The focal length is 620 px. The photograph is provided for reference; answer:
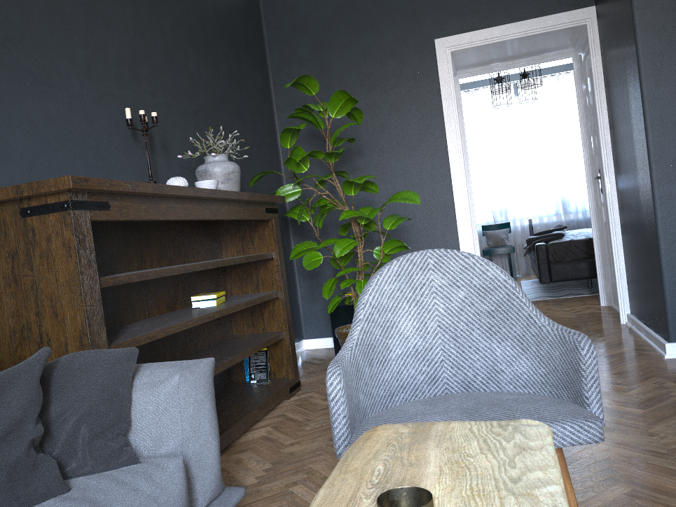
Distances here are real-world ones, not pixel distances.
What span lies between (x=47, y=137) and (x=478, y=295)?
183 cm

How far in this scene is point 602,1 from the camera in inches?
163

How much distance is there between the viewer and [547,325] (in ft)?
5.22

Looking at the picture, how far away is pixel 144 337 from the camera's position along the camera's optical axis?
229 centimetres

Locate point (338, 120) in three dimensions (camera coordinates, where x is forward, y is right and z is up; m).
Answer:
(4.98, 0.01, 1.07)

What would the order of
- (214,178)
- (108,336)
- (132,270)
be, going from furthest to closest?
(214,178) → (132,270) → (108,336)

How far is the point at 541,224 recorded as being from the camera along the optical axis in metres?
8.92

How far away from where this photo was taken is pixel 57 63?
2599mm

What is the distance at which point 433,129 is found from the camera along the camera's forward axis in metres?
4.79

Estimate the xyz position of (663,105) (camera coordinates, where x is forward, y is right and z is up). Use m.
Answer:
(3.35, 1.75, 0.79)

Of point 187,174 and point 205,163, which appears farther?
point 187,174

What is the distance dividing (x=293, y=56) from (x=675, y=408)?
12.4 feet

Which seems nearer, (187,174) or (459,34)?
(187,174)

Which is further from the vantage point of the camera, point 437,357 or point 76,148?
point 76,148

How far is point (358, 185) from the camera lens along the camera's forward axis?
12.7 ft

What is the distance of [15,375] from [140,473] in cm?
35

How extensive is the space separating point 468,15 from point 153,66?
250cm

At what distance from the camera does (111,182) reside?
2078 mm

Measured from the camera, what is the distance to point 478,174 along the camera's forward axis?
9.15 meters

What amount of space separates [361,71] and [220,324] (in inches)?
94.9

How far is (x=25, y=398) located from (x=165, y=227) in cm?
196

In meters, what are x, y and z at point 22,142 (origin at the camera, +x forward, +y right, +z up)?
(2.35, -1.20, 0.42)

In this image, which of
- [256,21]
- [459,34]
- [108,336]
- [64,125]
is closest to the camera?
[108,336]
